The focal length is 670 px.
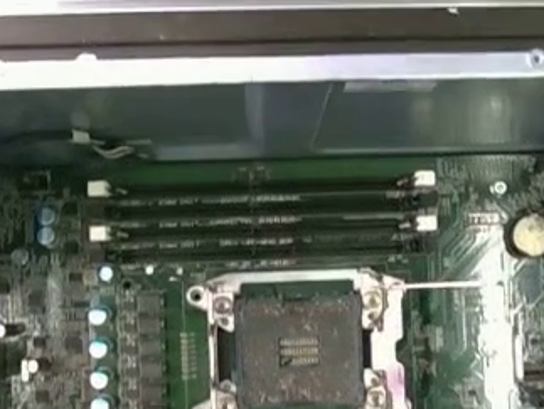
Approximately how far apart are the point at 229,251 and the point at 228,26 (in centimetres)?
15.7

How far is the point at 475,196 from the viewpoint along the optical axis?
321 mm

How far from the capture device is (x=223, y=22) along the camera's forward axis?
173 mm

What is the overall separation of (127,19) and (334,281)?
17.6 centimetres

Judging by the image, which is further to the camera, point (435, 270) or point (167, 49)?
point (435, 270)

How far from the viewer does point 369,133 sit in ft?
0.915

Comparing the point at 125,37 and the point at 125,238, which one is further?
the point at 125,238

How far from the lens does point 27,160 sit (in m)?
0.304

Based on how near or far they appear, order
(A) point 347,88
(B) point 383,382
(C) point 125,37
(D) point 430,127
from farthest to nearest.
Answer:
(B) point 383,382, (D) point 430,127, (A) point 347,88, (C) point 125,37

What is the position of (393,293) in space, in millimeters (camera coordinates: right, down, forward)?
(57, 42, 309)

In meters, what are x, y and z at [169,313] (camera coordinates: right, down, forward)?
(-0.048, 0.051, 0.311)

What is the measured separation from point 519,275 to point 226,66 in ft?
0.676

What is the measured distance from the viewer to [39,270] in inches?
12.34

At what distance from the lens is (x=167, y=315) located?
31.1 centimetres

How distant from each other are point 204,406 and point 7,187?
0.138 metres

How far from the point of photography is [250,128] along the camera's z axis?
26.5cm

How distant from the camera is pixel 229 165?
0.320 metres

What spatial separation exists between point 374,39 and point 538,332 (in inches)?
7.94

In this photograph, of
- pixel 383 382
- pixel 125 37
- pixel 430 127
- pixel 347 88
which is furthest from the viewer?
pixel 383 382

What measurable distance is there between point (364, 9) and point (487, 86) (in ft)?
0.187

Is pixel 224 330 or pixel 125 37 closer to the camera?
pixel 125 37

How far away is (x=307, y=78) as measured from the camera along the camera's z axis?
0.566 ft

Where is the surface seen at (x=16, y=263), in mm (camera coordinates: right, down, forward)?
(-119, 28, 313)
